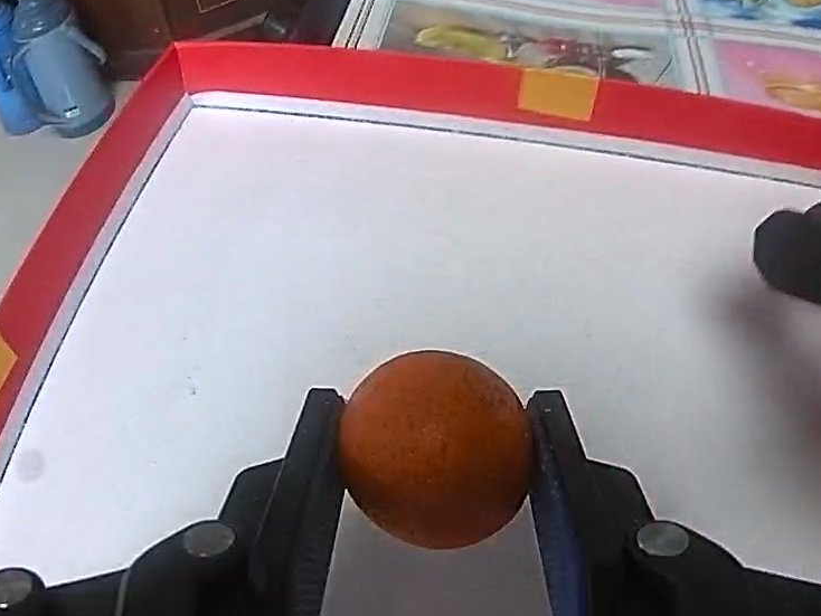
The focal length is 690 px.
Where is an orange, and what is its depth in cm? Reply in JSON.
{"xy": [433, 439], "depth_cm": 10.1}
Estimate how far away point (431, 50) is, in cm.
27.1
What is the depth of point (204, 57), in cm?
22.4
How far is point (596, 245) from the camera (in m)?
0.200
